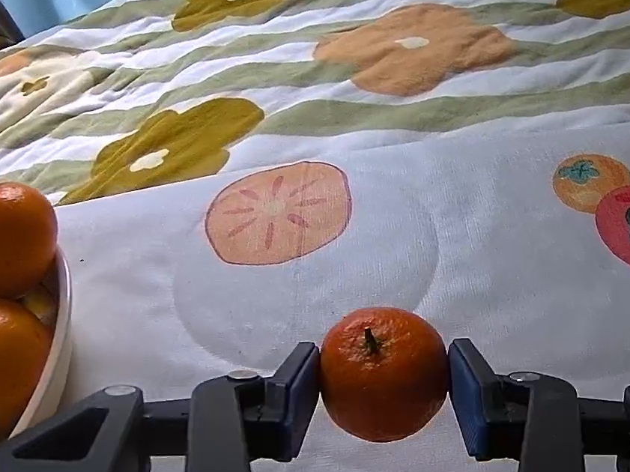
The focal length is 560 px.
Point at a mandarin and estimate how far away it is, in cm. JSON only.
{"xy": [383, 373], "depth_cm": 13.3}
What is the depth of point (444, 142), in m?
0.322
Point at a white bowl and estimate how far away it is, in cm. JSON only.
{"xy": [54, 359], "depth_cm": 19.3}
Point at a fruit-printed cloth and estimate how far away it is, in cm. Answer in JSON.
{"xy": [544, 308], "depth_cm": 23.1}
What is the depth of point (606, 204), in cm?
27.0
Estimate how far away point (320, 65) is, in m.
0.768
